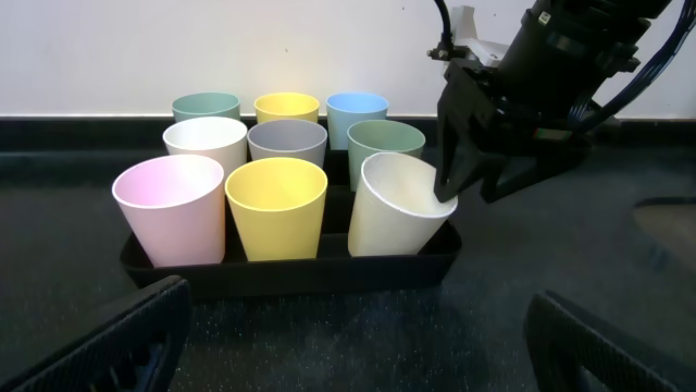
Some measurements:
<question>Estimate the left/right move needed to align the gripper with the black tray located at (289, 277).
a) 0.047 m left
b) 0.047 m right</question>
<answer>a</answer>
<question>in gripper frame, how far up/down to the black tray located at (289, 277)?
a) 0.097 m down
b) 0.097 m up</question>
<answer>a</answer>
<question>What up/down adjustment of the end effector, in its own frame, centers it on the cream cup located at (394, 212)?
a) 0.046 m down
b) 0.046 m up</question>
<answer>a</answer>
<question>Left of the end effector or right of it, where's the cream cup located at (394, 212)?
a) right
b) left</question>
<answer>a</answer>
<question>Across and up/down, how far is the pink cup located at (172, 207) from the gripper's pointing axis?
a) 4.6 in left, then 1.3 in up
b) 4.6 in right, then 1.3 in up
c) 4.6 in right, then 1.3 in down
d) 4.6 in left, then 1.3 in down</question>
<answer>d</answer>
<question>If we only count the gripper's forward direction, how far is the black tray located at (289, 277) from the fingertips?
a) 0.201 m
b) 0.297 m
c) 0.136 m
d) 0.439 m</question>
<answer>c</answer>
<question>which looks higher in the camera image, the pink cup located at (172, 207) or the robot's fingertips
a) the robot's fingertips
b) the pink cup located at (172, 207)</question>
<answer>b</answer>
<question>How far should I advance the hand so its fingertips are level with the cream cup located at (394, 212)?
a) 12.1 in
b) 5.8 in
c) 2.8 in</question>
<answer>b</answer>
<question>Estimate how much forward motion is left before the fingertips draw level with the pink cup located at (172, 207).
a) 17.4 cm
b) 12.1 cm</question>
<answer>b</answer>
